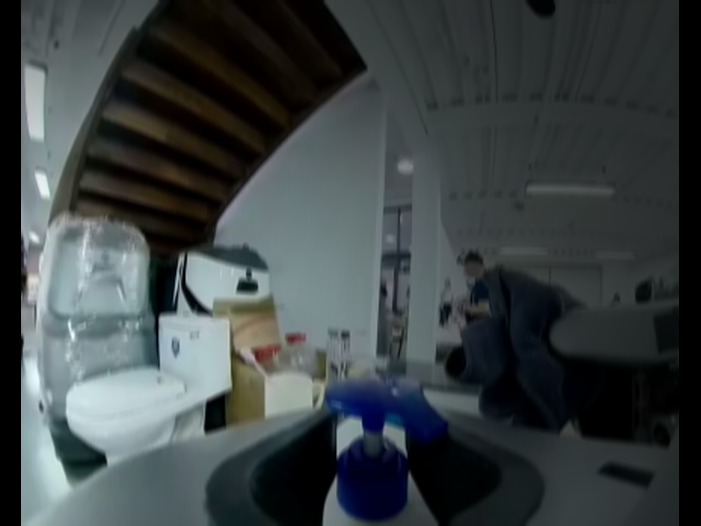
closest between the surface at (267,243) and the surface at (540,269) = surface at (267,243)
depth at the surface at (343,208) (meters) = 1.45
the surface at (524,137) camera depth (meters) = 1.93
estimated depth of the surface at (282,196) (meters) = 1.73
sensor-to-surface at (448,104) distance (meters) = 1.79
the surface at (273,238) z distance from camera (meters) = 1.69
